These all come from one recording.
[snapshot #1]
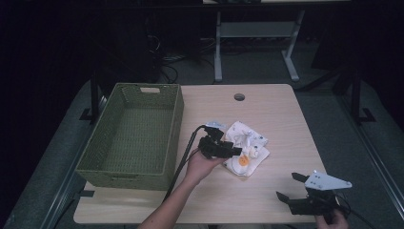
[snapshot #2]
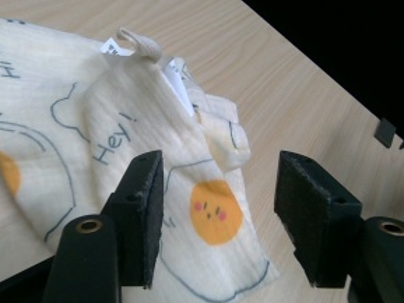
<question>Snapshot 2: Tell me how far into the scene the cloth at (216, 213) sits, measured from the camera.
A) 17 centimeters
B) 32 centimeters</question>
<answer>A)</answer>
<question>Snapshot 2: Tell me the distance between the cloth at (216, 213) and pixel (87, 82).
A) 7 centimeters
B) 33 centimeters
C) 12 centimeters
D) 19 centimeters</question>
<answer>C)</answer>
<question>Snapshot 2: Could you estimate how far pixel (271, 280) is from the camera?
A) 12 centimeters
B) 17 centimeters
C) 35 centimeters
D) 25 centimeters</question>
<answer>B)</answer>
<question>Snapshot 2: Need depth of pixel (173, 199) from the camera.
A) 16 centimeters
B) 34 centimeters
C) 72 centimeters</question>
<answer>A)</answer>
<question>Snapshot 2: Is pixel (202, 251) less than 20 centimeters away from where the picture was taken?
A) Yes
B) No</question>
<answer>A)</answer>
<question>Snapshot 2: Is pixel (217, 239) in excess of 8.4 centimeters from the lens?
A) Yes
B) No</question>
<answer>A)</answer>
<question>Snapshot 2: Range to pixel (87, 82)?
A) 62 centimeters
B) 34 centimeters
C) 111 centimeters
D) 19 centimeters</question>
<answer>D)</answer>
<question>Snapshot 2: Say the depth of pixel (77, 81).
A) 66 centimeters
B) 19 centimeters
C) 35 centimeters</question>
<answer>B)</answer>
